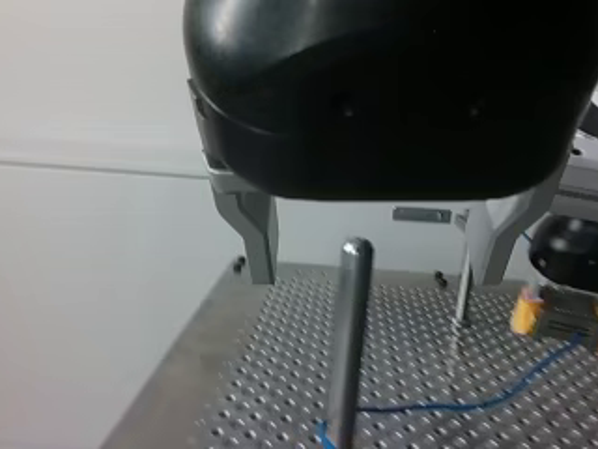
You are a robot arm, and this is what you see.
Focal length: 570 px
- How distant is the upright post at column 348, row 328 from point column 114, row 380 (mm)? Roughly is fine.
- Close to 1219 millimeters.
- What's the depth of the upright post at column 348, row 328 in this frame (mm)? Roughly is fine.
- I'd say 209 millimeters.
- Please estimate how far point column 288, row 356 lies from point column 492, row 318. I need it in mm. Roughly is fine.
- approx 225 millimeters
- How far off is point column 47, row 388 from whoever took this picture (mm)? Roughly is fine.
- Maybe 1317 millimeters.
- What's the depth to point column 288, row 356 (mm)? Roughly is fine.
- The camera is 458 millimeters from point column 288, row 356.
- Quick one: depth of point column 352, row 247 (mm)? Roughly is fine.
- Approximately 201 millimeters.
